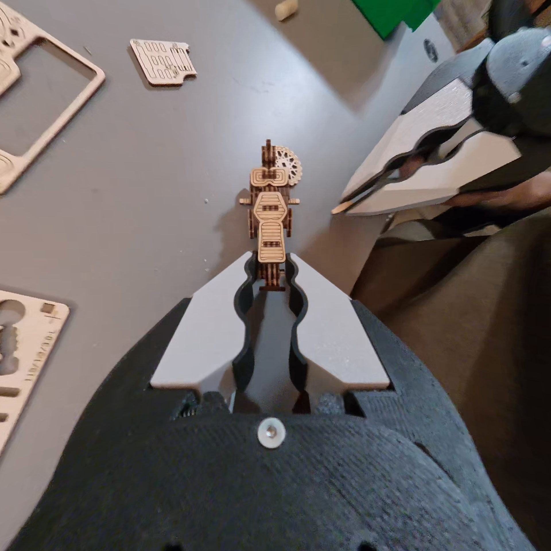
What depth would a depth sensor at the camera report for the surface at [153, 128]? 5.7 in
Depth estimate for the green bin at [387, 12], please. 10.1 in
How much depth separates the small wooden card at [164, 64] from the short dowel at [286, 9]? 2.0 in
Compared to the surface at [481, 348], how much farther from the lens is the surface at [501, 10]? 43.1 in
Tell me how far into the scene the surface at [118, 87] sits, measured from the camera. 5.4 in
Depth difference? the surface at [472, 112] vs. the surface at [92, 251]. 1.4 in
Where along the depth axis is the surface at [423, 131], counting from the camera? 5.7 in
